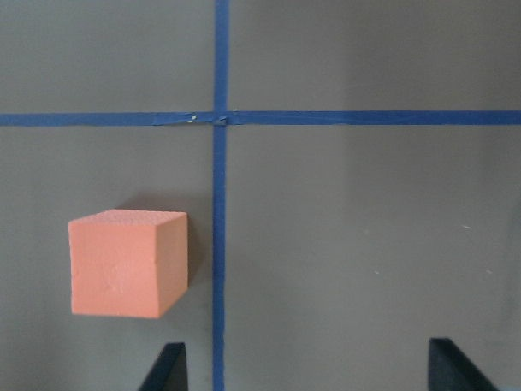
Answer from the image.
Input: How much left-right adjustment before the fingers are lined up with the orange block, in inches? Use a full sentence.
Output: The sideways correction needed to align the end effector with the orange block is 4.1 inches left.
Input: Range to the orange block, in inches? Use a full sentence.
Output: The depth of the orange block is 9.8 inches.
